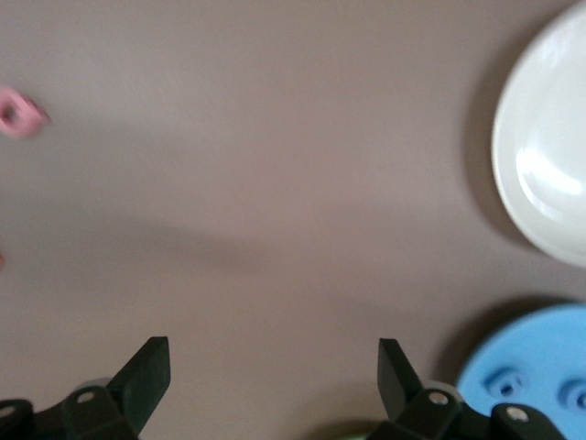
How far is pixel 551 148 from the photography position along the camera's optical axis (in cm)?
27.9

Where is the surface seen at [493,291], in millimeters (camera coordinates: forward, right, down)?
(312, 175, 59)

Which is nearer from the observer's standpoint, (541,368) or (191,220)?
(191,220)

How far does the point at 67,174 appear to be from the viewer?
29.3 cm

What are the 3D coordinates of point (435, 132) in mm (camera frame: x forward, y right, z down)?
(287, 113, -74)

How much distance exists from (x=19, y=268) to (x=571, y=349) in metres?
0.492

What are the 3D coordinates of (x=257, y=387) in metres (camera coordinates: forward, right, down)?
(0.327, -0.035, 0.151)

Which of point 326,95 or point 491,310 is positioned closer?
point 326,95

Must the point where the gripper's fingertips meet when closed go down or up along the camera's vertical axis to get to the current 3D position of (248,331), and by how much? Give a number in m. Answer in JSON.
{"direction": "down", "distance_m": 0.034}

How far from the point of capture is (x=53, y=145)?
28.9 centimetres

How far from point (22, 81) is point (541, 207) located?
1.406ft

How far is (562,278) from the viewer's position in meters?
0.310

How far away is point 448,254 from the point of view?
0.305 metres

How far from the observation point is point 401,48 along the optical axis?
10.84 inches

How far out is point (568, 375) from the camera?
0.320 meters

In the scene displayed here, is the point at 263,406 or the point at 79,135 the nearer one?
the point at 79,135

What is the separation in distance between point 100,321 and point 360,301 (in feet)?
0.763

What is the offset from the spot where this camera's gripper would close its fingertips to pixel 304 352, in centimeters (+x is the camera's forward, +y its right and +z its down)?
(15.7, 1.8, 5.4)

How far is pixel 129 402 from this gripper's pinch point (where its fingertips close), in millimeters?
66

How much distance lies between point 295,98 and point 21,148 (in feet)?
0.748

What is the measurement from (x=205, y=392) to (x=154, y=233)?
15.6cm

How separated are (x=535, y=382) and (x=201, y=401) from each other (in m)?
0.308

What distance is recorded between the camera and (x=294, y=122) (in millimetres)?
286

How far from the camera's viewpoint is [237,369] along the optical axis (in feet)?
1.062

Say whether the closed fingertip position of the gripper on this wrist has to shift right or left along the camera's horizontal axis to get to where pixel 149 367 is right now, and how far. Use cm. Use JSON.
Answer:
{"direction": "left", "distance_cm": 4.4}
